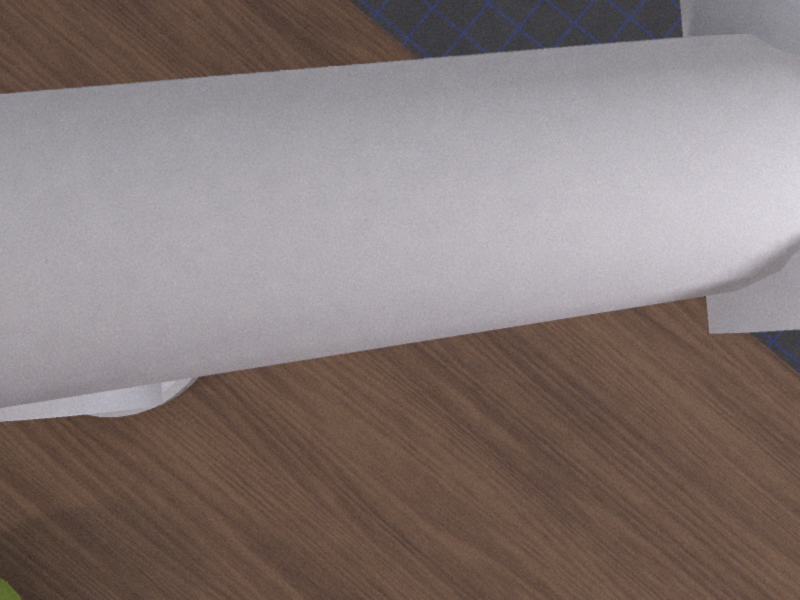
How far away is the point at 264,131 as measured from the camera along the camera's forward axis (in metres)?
0.300

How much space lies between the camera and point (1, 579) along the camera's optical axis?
749 millimetres

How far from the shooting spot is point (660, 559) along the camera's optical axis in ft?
2.558

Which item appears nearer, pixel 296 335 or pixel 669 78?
pixel 296 335

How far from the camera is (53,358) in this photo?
0.288m

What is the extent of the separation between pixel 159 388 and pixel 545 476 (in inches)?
8.71

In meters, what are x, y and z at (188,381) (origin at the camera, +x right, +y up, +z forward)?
(-0.094, -0.036, 0.749)

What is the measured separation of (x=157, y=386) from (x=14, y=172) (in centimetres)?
35.7

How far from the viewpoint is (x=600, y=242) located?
0.327m

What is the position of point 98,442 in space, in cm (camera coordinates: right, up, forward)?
(-14.0, -6.6, 78.0)

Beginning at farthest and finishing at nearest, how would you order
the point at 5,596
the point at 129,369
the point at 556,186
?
the point at 5,596 → the point at 556,186 → the point at 129,369

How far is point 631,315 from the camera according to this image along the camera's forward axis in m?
0.781

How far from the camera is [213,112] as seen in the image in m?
0.299

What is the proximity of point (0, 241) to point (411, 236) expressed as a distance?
0.075 m

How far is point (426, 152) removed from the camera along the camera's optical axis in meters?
0.309

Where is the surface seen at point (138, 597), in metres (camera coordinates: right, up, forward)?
(-0.122, -0.138, 0.780)

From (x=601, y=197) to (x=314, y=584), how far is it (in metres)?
0.488

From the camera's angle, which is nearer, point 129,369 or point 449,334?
point 129,369

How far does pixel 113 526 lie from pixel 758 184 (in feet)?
1.652

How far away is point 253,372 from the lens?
78.1 centimetres

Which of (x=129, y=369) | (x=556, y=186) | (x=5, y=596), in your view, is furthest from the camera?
(x=5, y=596)
